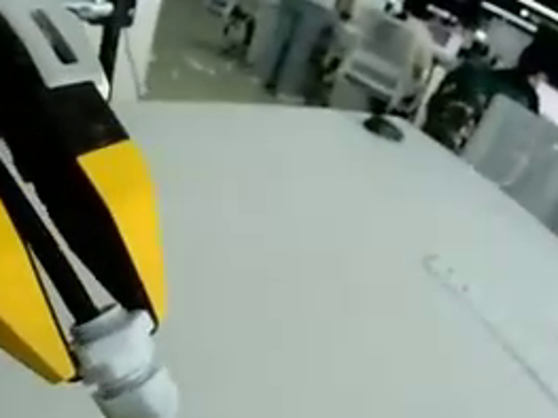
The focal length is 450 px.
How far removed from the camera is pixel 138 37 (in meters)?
1.838

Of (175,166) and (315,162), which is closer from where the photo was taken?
(175,166)

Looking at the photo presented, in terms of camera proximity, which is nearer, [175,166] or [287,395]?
[287,395]

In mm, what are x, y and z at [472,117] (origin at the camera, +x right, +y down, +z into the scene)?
(1052, -474, 2209)

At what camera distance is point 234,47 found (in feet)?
14.568

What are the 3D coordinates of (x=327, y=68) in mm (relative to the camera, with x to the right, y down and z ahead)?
(435, -1112, 3508)

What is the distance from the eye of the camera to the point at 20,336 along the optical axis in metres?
0.080

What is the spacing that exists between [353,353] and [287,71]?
338.4 centimetres

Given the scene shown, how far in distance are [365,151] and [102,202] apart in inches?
30.23

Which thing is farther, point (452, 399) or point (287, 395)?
point (452, 399)

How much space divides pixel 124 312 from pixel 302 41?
11.601 ft

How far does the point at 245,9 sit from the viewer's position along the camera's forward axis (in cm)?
437.8

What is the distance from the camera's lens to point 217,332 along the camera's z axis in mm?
330

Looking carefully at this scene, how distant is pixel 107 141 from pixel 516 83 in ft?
8.270

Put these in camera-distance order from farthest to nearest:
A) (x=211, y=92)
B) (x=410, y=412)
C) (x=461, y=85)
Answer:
(x=211, y=92) > (x=461, y=85) > (x=410, y=412)

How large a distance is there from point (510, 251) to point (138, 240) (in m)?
0.754

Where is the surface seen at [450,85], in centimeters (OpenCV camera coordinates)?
(104.2, -70.2, 244.1)

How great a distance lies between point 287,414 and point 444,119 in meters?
2.394

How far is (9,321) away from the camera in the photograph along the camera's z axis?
0.079 metres

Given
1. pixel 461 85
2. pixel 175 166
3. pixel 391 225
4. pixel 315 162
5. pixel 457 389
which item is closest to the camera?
pixel 457 389

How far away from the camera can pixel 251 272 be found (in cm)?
40.7

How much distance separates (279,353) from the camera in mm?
336

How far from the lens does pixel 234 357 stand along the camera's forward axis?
314 mm
